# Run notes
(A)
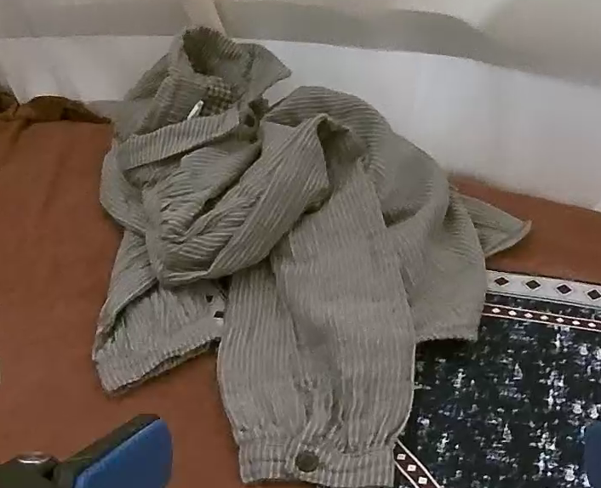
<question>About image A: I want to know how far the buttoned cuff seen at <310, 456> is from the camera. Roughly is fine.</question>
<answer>13 in</answer>
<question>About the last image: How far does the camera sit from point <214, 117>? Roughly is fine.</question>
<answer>19 in</answer>
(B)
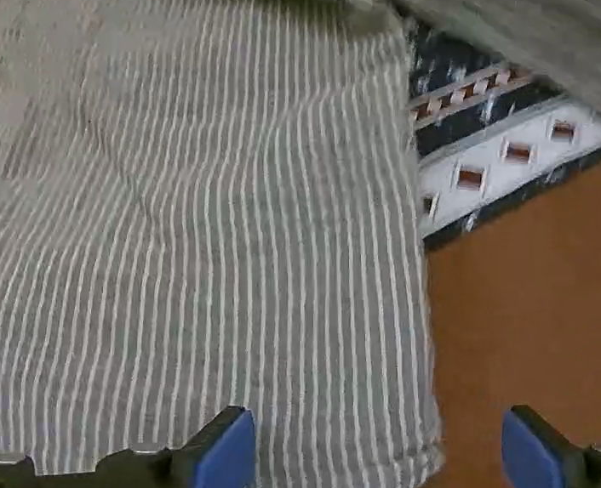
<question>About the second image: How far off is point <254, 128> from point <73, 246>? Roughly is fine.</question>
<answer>3 in</answer>
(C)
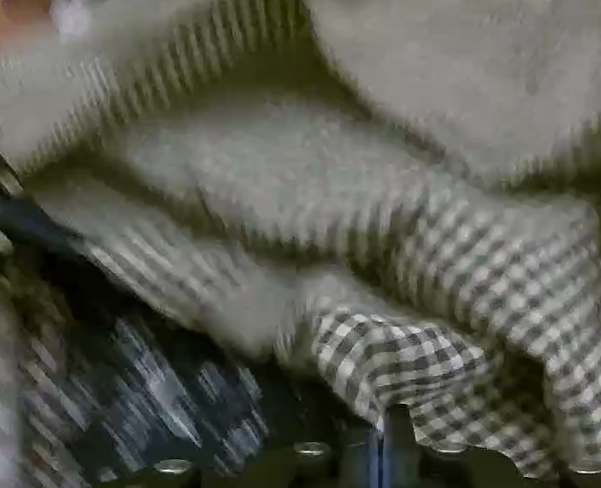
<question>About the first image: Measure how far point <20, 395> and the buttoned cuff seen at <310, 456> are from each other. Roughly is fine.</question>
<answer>8 in</answer>
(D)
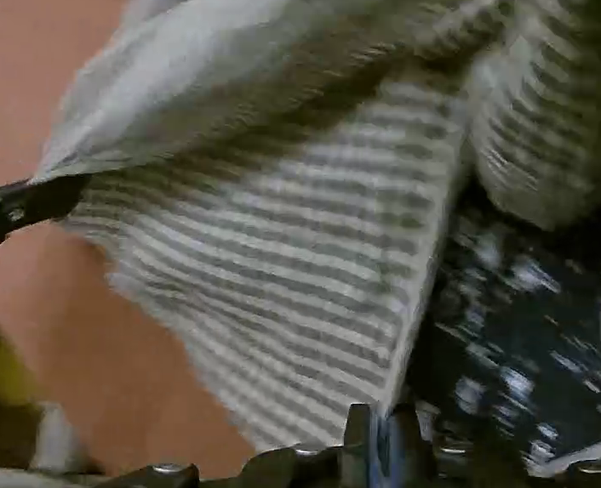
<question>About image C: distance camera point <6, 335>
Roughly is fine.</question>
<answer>9 in</answer>
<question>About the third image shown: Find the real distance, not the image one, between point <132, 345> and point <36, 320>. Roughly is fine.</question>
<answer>2 in</answer>
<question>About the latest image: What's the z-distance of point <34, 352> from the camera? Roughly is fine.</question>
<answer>14 in</answer>
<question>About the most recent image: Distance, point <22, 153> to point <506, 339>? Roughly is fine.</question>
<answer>16 in</answer>
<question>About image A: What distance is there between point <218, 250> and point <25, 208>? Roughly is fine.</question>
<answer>10 in</answer>
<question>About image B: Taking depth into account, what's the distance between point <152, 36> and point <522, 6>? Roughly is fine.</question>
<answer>6 in</answer>
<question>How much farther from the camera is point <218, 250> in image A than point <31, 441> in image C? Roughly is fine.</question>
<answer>9 in</answer>
